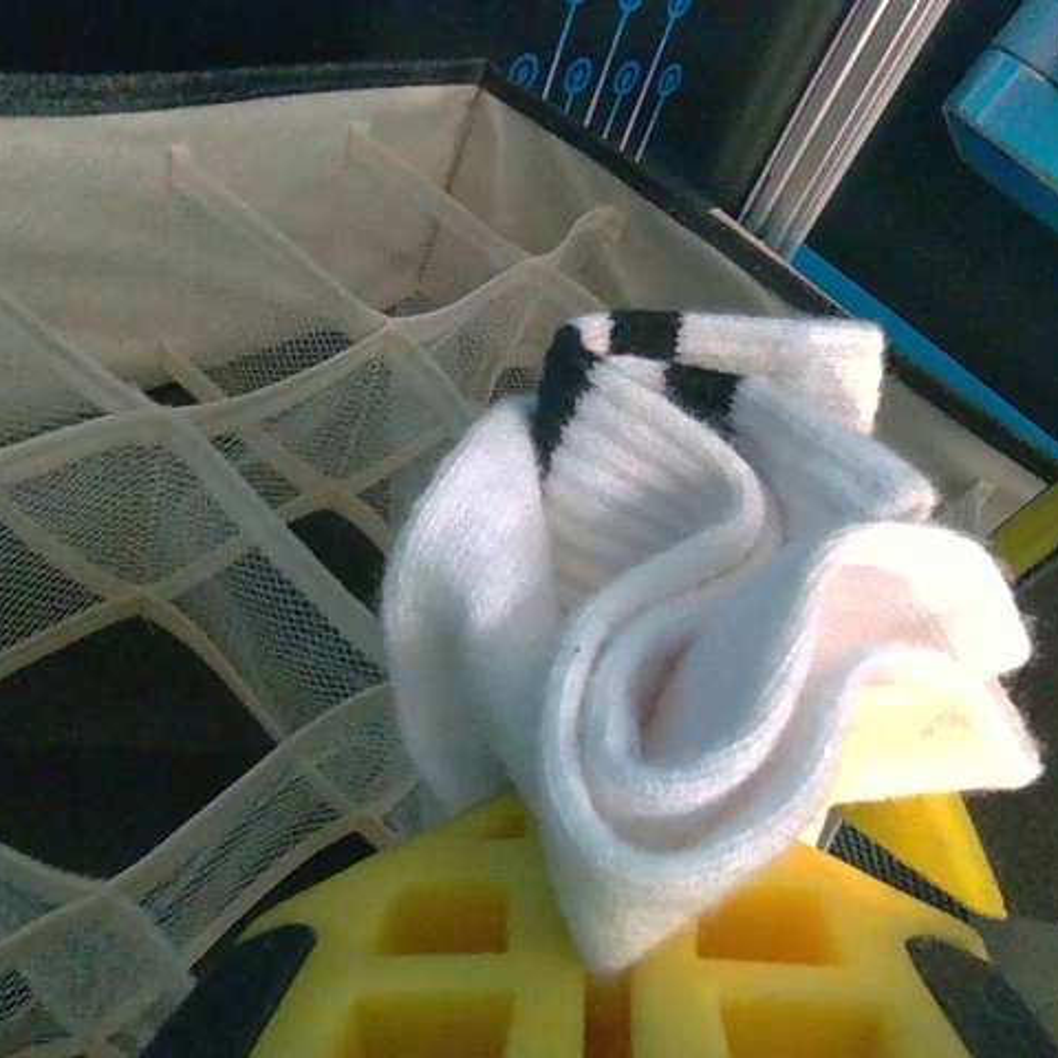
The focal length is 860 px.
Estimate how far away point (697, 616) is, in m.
0.070
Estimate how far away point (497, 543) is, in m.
0.079
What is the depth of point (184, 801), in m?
0.203
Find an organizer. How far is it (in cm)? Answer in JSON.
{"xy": [201, 336], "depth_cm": 27.4}
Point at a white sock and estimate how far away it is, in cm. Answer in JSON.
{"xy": [679, 611], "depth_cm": 7.0}
